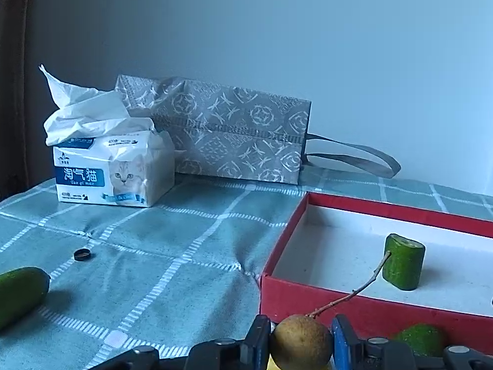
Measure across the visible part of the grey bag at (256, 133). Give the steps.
Real size ≈ 11.7 cm
Edge pixels: (248, 179), (264, 93)
Apparent size = √((264 − 248)² + (179 − 93)²) = 87 px
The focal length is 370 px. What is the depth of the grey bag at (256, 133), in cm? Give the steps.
Distance from the camera = focal length × real size ÷ apparent size = 370 × 11.7 ÷ 87 = 49.8 cm
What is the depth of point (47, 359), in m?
0.175
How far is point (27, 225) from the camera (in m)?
0.310
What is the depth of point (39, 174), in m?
0.873
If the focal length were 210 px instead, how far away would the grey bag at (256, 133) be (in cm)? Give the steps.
Distance from the camera = focal length × real size ÷ apparent size = 210 × 11.7 ÷ 87 = 28.2 cm
